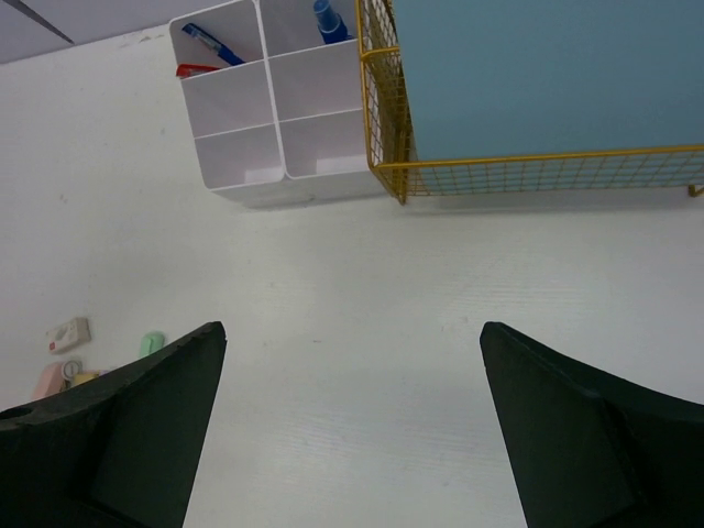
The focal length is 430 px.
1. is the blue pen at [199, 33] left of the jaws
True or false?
True.
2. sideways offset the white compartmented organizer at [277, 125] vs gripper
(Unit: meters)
0.068 m left.
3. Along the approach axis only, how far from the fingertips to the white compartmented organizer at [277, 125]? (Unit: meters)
About 0.278 m along the axis.
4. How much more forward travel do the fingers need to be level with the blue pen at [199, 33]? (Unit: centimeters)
About 35.3 cm, forward only.
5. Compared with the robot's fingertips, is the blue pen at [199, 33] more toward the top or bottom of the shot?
The blue pen at [199, 33] is nearer the top of the shot than the robot's fingertips.
